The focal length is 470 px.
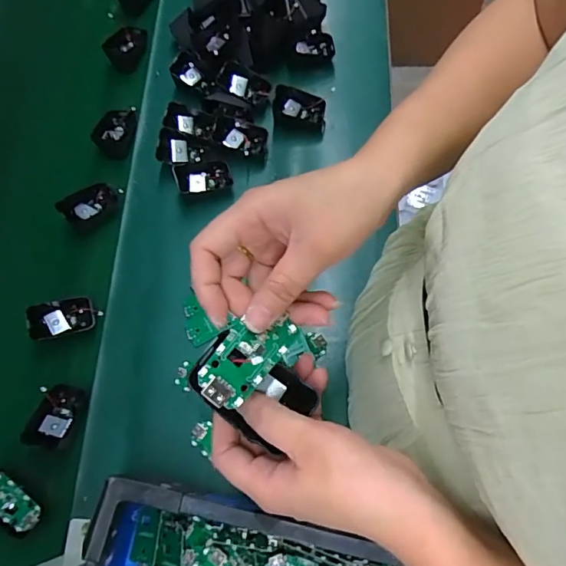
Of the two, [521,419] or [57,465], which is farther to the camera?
[57,465]

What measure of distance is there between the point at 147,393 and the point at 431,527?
1.245 ft

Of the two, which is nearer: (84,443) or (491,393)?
(491,393)

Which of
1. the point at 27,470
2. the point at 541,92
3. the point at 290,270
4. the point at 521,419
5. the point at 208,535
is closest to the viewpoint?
the point at 521,419

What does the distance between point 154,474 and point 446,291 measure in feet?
1.337

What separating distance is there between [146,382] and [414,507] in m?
0.378

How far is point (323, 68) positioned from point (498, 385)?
59.6 cm

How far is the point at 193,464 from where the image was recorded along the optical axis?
1.620ft

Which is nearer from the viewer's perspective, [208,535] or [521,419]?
[521,419]

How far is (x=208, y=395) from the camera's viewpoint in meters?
0.247

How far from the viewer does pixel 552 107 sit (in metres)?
0.180

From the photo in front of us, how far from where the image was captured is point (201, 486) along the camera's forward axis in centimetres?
48.0

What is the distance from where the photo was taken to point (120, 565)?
0.456 meters

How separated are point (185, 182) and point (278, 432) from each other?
1.360 feet

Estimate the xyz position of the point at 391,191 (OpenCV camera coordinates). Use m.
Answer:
(0.060, -0.050, 0.259)

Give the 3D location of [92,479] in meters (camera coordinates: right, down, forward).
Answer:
(-0.202, 0.208, 0.497)

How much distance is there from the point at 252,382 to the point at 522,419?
5.35 inches

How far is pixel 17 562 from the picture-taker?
465 millimetres

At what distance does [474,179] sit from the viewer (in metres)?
0.203

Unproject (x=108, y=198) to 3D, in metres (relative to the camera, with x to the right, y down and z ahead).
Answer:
(-0.225, -0.109, 0.607)

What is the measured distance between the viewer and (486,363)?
0.183m

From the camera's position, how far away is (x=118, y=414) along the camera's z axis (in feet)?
1.712

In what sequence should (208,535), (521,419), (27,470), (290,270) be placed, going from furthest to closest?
(27,470) → (208,535) → (290,270) → (521,419)
